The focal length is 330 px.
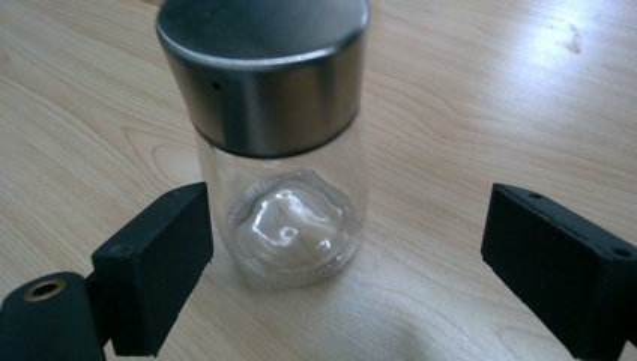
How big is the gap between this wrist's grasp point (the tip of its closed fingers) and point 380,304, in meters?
0.055

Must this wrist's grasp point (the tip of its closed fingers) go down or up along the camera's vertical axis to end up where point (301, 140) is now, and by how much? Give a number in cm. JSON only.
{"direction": "up", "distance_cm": 1.8}

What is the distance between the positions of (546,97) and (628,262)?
197 mm

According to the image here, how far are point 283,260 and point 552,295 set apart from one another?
103mm

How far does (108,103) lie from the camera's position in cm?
21.7

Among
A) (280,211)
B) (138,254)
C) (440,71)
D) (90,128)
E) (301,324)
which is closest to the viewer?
(138,254)

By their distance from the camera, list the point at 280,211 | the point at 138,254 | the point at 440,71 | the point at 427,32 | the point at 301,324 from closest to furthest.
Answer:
1. the point at 138,254
2. the point at 301,324
3. the point at 280,211
4. the point at 440,71
5. the point at 427,32

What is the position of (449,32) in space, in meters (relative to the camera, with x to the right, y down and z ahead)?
(0.108, -0.121, 0.264)

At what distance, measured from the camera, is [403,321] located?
0.135 metres

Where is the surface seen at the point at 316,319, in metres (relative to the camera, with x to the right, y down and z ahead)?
(0.000, 0.058, 0.136)

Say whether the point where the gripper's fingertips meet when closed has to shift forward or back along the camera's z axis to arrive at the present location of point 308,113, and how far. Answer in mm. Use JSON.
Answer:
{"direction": "back", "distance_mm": 37}

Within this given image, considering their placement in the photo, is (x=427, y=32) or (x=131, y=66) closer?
(x=131, y=66)

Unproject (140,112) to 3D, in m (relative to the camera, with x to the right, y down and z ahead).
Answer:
(-0.115, -0.045, 0.211)

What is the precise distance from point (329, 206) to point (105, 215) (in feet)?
0.375

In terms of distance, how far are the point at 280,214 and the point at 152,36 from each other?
205 millimetres

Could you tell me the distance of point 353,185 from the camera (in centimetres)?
17.5

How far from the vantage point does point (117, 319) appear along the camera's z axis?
0.064m

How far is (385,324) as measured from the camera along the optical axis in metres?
0.135

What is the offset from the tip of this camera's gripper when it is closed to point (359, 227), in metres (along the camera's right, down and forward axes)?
(0.012, 0.014, 0.047)

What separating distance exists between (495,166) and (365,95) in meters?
0.091

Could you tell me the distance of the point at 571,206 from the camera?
0.166 meters

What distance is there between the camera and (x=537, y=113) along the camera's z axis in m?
0.207

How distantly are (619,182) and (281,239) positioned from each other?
7.22 inches

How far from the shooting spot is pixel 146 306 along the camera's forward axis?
0.064m

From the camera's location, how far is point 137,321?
64mm

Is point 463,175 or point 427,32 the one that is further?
point 427,32

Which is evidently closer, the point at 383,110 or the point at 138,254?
the point at 138,254
